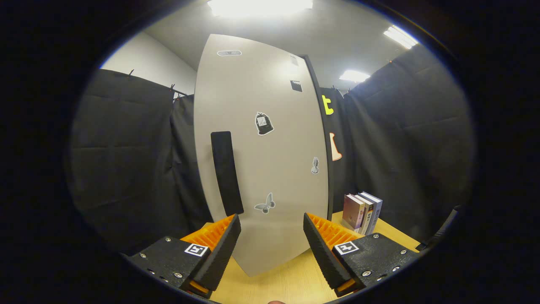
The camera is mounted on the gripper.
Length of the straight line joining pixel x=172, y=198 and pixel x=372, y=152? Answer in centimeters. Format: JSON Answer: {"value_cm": 158.2}
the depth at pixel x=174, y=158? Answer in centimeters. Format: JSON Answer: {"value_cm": 85.4}
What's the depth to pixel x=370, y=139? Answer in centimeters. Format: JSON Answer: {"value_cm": 89.8}
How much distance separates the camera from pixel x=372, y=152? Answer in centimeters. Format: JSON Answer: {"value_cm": 87.5}
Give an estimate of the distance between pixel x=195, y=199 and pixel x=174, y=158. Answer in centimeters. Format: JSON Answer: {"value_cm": 39.5}
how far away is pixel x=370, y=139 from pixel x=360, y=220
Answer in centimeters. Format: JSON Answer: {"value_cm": 78.1}
